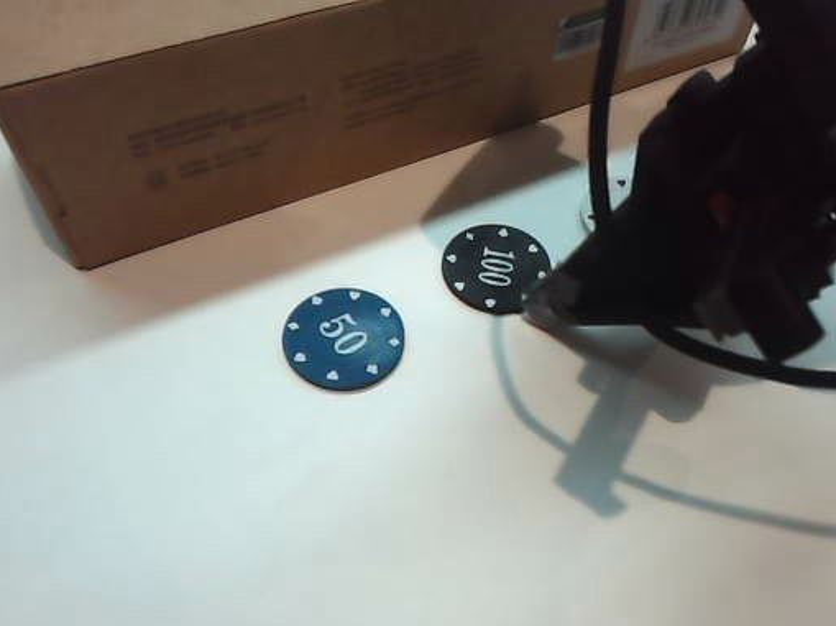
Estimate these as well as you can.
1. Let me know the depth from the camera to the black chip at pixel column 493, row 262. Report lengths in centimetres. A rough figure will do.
26cm.
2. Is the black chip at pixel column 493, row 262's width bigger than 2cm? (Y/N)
Y.
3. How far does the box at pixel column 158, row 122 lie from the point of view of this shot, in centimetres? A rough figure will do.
22cm.
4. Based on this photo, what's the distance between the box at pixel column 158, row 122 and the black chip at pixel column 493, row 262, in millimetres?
113mm.
